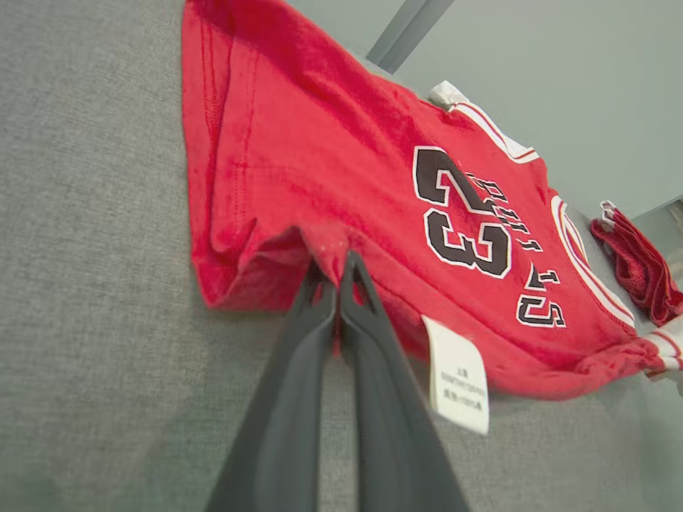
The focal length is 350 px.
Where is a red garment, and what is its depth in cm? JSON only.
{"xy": [643, 272], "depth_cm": 40.8}
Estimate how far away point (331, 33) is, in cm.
62.3
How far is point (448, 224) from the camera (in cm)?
26.3
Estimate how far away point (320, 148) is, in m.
0.224
